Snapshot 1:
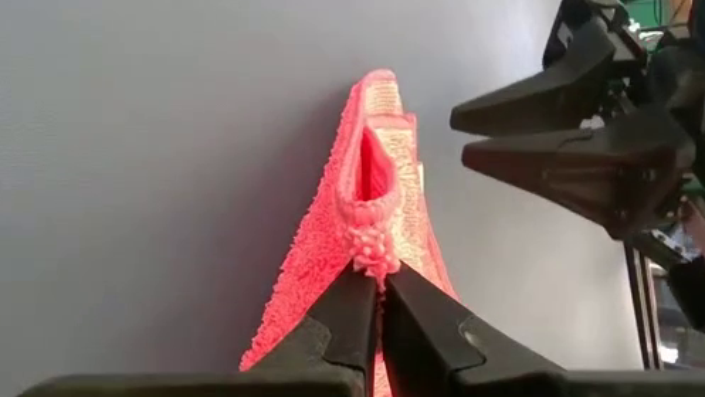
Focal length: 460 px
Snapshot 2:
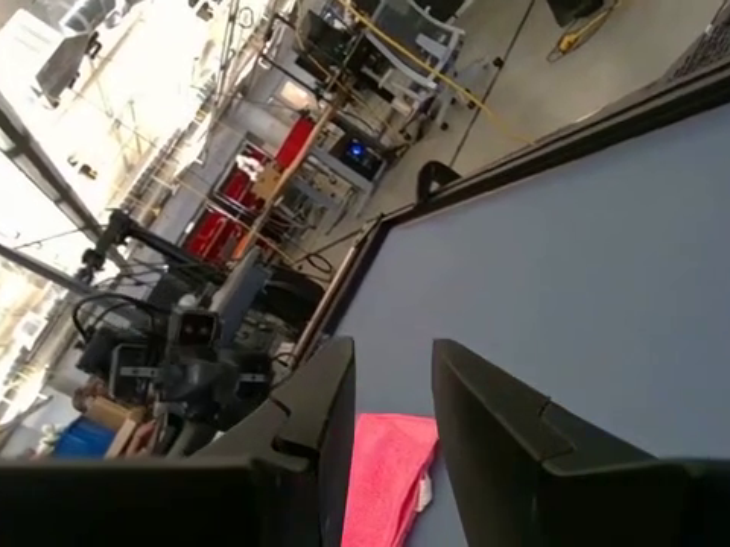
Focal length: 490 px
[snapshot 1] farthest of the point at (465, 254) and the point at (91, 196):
The point at (465, 254)
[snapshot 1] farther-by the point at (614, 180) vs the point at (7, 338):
9 centimeters
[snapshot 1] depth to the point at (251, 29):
16 centimeters
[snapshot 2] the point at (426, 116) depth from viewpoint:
453 centimeters
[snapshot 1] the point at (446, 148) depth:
25 centimeters
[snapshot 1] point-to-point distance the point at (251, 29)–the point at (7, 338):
12 centimeters
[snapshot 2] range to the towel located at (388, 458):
40 centimeters
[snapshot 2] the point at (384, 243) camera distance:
83 centimeters
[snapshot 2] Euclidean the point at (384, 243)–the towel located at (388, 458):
47 centimeters
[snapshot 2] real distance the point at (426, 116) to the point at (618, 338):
451 centimeters
